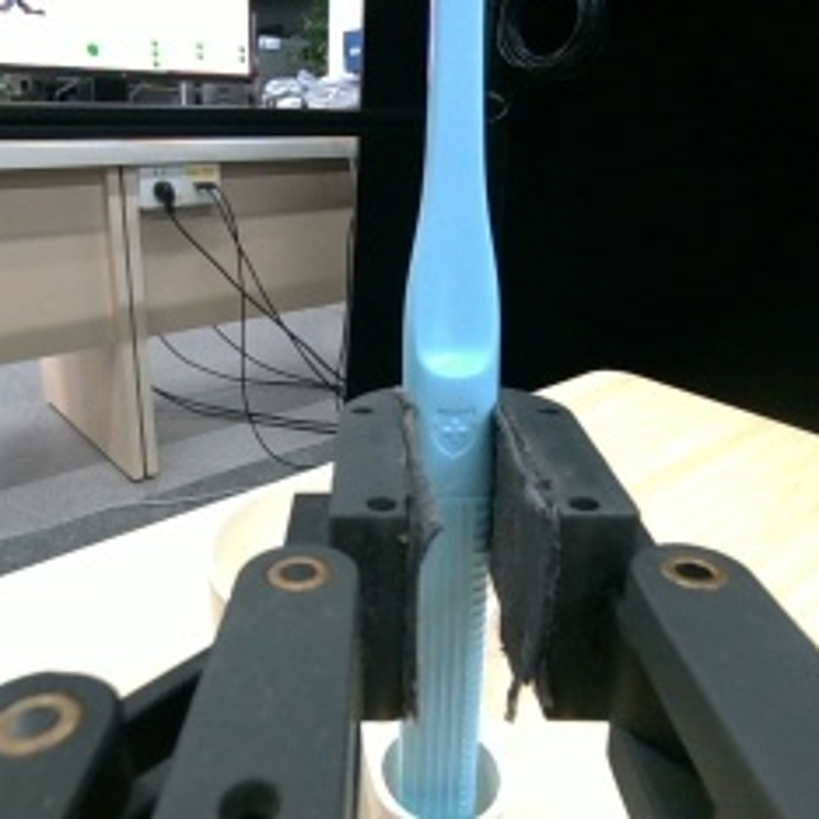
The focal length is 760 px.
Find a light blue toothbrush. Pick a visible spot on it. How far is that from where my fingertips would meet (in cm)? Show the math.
Where the fingertips would meet: pixel (453, 450), depth ≈ 11.4 cm
Light blue toothbrush: pixel (453, 348), depth ≈ 9.8 cm
Ahead = object depth − fingertip depth = 9.8 − 11.4 = -1.6 cm
Right of the fingertips ≈ -0.1 cm
Down from the fingertips ≈ -1.4 cm
Straight-line distance = √(ahead² + right² + down²) = √((-1.6)² + (-0.1)² + (-1.4)²) = 2.1 cm
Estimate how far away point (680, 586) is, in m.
0.07
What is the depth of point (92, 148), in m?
1.29
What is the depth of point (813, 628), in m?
0.32
